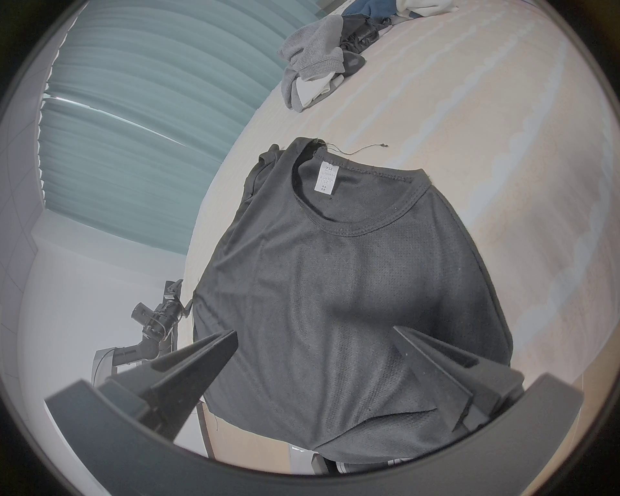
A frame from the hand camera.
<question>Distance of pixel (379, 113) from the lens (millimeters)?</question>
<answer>154 mm</answer>
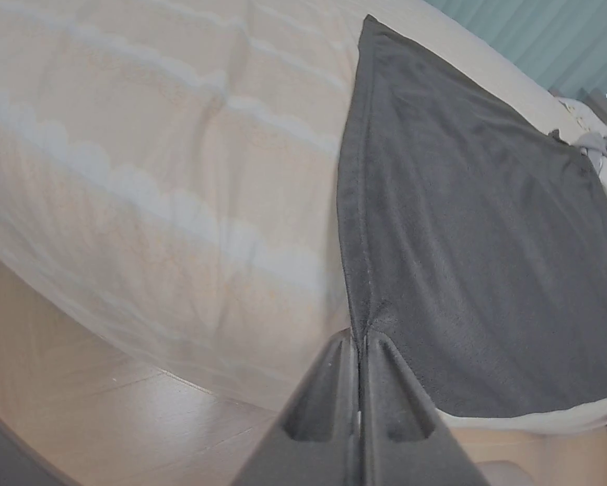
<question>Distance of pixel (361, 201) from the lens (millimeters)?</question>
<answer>130 mm</answer>
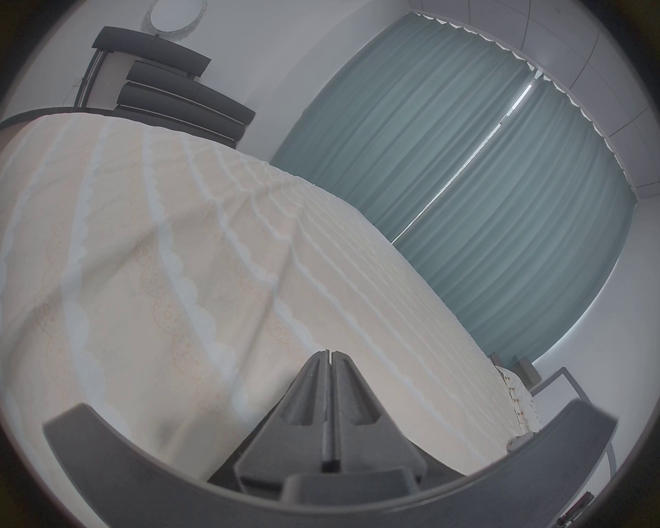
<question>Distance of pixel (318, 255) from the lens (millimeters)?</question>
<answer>285 mm</answer>
